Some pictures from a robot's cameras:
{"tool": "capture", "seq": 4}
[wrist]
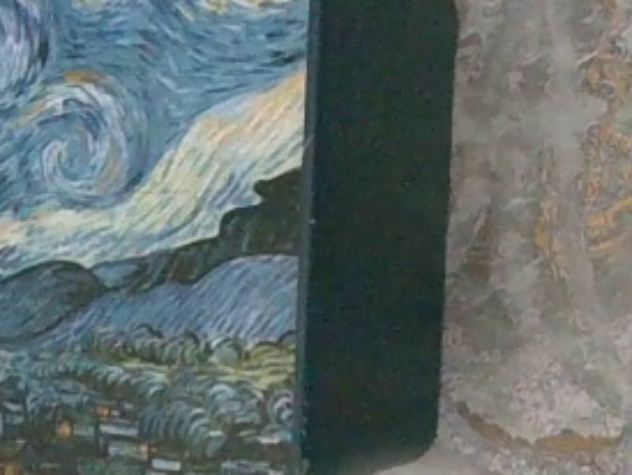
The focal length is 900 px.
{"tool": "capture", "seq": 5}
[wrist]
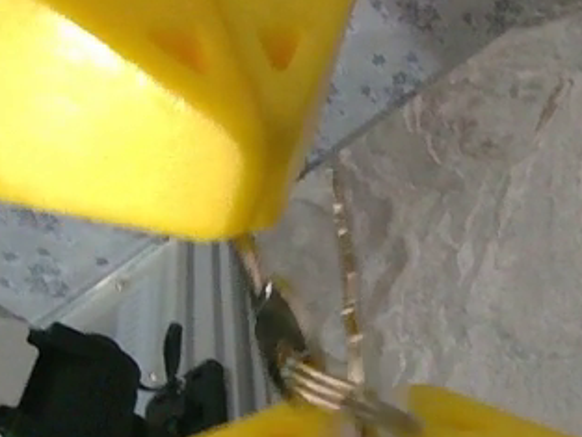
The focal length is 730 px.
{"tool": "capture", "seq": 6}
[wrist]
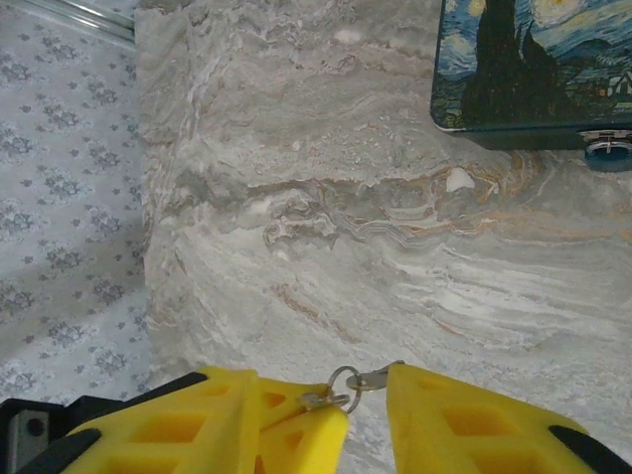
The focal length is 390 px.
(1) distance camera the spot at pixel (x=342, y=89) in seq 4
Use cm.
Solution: Its depth is about 16.6 cm.
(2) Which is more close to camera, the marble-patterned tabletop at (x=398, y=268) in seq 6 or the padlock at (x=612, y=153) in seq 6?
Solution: The padlock is closer.
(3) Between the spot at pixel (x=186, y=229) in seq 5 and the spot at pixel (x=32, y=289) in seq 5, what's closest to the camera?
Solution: Looks like the spot at pixel (x=186, y=229) in seq 5.
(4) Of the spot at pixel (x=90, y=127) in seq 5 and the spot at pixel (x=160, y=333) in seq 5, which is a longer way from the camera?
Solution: The spot at pixel (x=160, y=333) in seq 5 sits farther back.
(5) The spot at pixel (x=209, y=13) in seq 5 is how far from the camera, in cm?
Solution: That's 7.5 cm.
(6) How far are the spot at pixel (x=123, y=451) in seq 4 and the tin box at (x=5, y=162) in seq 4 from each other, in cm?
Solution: Around 6.4 cm.
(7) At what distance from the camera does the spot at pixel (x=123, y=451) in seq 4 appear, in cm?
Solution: Close to 17.2 cm.
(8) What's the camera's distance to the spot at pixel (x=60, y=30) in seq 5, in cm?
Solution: I'd say 6.9 cm.
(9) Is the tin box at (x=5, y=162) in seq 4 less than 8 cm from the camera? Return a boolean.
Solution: false
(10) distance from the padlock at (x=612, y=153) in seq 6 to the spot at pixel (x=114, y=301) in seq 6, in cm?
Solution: Just about 69.6 cm.
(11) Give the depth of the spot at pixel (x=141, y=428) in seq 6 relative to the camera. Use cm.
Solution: It's about 6.8 cm away.
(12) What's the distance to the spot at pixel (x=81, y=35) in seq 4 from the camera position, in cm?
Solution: 18.5 cm from the camera.
